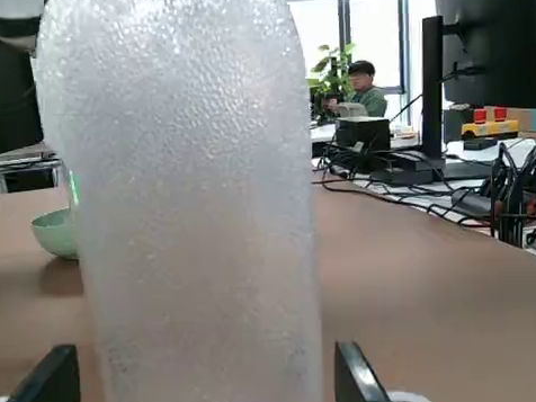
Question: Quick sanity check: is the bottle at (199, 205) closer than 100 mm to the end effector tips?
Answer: yes

